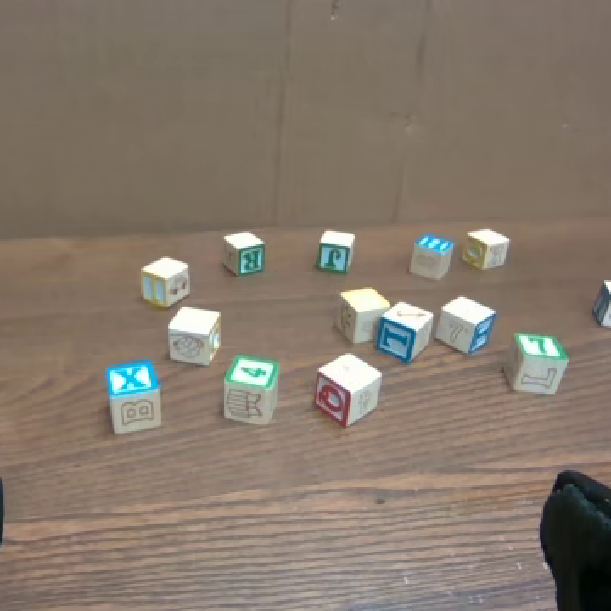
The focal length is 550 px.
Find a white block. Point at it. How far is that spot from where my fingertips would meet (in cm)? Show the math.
Where the fingertips would meet: pixel (245, 502), depth ~ 9.5 cm
White block: pixel (194, 325), depth ~ 40.0 cm
Ahead = object depth - fingertip depth = 40.0 - 9.5 = 30.5 cm
Right of the fingertips ~ -4.0 cm
Down from the fingertips ~ -2.1 cm
Straight-line distance = sqrt(ahead**2 + right**2 + down**2) = sqrt(30.5**2 + (-4.0)**2 + (-2.1)**2) = 30.8 cm
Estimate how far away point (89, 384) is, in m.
0.385
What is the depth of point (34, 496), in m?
0.301
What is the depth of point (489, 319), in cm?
42.4
